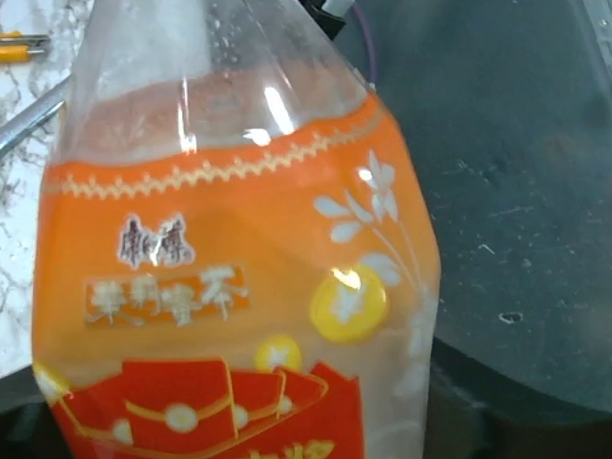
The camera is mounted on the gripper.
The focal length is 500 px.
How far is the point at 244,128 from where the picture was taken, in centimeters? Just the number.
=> 7.3
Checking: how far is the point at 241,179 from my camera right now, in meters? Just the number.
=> 0.070
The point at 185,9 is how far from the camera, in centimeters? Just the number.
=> 7.7
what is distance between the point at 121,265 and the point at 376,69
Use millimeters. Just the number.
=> 553
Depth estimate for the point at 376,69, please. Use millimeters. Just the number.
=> 577
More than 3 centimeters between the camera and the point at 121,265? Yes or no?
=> Yes
